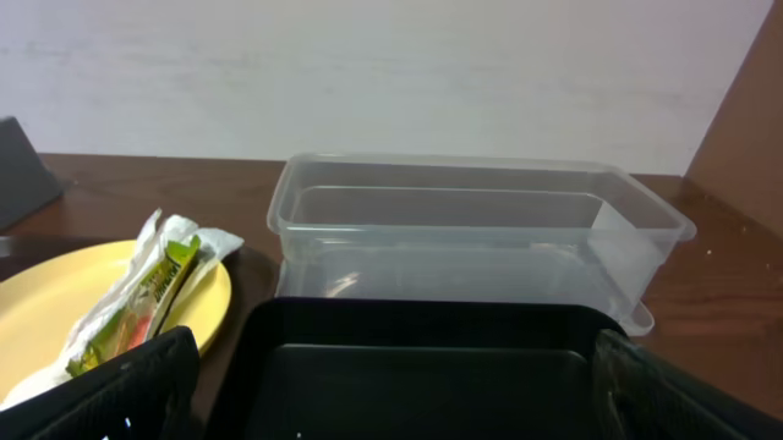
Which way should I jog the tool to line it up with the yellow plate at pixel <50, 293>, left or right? Pretty sure it's left.
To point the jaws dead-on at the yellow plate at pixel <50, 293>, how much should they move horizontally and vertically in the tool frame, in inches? Shift 11 inches to the left and 5 inches down.
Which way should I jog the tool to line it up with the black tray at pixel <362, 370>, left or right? Pretty sure it's left.
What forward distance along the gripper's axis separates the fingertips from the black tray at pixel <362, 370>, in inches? The black tray at pixel <362, 370>: 6 inches.
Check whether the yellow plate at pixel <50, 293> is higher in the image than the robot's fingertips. Yes.
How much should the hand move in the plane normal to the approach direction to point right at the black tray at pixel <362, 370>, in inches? Aligning the claw with the black tray at pixel <362, 370> in the gripper's frame takes 1 inch to the left and 6 inches down.
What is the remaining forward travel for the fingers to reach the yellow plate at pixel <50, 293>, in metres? About 0.20 metres.
